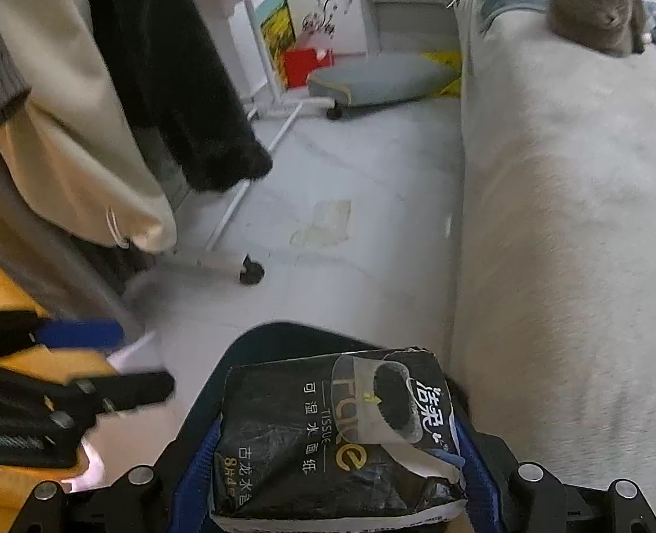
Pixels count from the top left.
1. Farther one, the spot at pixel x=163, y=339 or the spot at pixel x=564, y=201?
I'd go with the spot at pixel x=163, y=339.
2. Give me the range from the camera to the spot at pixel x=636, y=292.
That's 11.5 cm.
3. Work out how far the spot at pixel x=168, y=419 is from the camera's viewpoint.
Its depth is about 56.0 cm.
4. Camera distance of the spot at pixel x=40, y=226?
Close to 39.8 cm.
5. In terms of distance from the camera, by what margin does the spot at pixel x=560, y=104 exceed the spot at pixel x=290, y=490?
By about 15.9 cm.
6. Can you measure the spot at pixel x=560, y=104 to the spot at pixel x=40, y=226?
The distance is about 64.5 cm.
